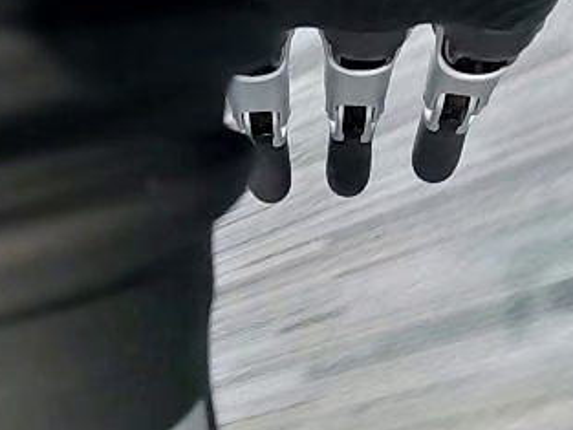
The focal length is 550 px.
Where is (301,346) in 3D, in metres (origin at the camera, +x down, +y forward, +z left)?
(0.156, 0.652, -0.017)

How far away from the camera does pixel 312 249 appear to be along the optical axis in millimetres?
659

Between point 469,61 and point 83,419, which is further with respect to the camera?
point 469,61

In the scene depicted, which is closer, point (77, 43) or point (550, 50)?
point (77, 43)

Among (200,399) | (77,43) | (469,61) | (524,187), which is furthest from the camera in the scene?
(524,187)

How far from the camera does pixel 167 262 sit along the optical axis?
5.6 centimetres

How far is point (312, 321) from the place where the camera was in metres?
0.65

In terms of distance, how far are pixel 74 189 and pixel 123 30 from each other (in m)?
0.01

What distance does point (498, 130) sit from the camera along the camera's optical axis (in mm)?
566

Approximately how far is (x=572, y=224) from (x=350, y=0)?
1.742ft

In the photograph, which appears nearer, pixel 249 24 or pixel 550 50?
pixel 249 24

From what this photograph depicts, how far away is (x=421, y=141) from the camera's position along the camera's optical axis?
0.567ft

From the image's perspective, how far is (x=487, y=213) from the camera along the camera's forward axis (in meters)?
0.56

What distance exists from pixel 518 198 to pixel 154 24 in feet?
1.84

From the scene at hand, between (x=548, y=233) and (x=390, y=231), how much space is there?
0.536 feet

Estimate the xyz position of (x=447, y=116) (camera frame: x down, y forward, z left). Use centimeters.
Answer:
(-2.8, 15.4, -4.6)

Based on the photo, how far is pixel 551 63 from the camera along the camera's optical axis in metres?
0.55

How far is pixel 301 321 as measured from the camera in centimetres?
65.6

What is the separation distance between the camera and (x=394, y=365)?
1.953 feet

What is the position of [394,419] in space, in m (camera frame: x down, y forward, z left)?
(0.222, 0.589, -0.117)

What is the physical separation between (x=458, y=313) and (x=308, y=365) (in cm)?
18.8

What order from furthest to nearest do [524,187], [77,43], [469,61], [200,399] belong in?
[524,187] → [469,61] → [200,399] → [77,43]

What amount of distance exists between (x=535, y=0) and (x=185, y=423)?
73 millimetres
